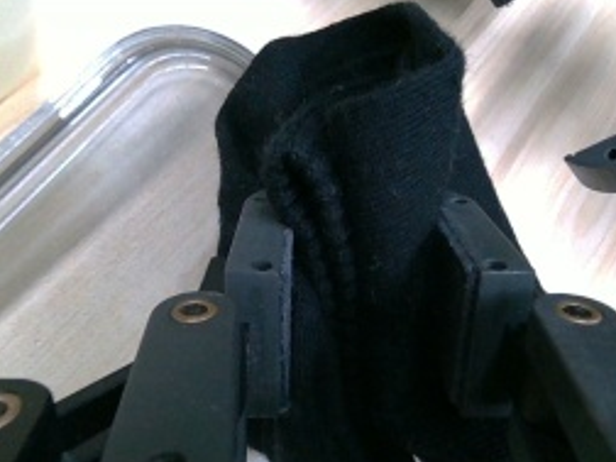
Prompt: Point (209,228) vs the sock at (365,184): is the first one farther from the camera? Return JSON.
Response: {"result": true}

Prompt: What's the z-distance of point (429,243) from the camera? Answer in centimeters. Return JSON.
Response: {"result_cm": 8.6}

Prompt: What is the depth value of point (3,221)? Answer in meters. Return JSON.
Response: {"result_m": 0.132}

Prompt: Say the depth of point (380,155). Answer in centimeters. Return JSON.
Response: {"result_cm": 7.7}

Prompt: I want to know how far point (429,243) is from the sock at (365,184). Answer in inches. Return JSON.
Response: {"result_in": 0.6}

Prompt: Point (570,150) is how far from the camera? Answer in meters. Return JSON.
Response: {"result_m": 0.217}

